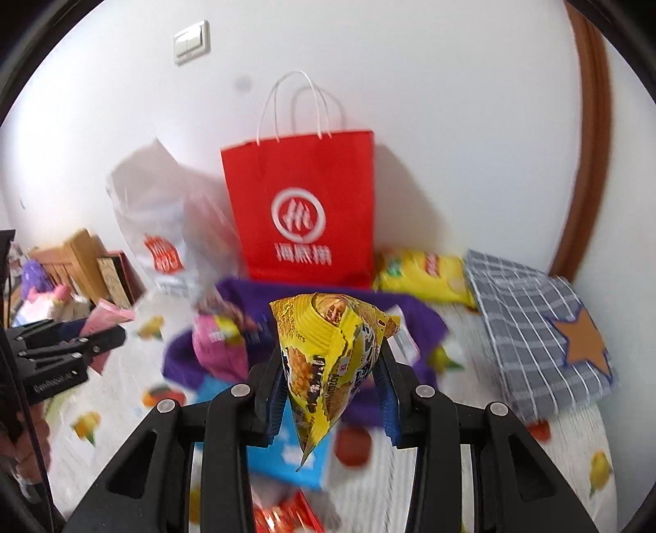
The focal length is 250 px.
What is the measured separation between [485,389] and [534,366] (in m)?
0.085

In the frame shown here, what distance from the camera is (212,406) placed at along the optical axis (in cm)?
6.6

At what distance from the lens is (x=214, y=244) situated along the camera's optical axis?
0.423m

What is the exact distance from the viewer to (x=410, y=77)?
298mm

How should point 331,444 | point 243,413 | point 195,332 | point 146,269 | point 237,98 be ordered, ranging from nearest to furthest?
point 243,413
point 331,444
point 195,332
point 237,98
point 146,269

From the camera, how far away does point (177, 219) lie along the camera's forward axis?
361mm

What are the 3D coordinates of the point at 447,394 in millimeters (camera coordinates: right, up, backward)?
(143, -145, -270)

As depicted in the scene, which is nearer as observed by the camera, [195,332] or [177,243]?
[195,332]

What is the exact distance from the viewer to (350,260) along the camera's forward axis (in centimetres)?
39.2

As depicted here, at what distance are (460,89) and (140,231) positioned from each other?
0.623 metres

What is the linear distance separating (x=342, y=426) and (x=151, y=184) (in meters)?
0.452

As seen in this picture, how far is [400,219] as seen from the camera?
45.8 cm

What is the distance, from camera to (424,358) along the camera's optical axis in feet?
0.943

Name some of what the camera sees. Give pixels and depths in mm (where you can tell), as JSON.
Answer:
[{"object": "red packet", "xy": [286, 516]}, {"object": "yellow chip bag", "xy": [422, 275], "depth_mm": 419}, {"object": "yellow triangular snack bag", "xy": [331, 360], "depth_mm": 73}, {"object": "blue tissue pack", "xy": [282, 451], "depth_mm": 180}, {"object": "pink packet", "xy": [106, 320]}, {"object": "checked grey cloth", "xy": [529, 328], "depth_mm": 316}]

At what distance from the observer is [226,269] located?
45.2 cm

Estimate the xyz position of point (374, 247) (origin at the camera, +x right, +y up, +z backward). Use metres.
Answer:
(0.083, 0.062, -0.499)

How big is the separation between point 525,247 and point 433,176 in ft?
0.894

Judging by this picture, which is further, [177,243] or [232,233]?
[232,233]
